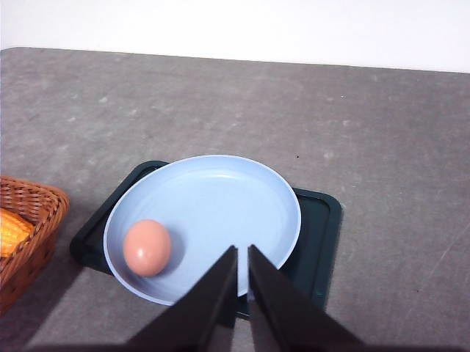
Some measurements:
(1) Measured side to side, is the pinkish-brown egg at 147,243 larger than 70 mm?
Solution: nope
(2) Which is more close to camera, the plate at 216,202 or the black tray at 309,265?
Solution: the black tray
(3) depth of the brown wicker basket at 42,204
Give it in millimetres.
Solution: approx. 342 mm
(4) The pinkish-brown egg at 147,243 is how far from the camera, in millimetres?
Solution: approx. 303 mm
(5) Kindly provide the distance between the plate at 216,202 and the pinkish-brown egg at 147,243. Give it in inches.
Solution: approx. 4.1 in
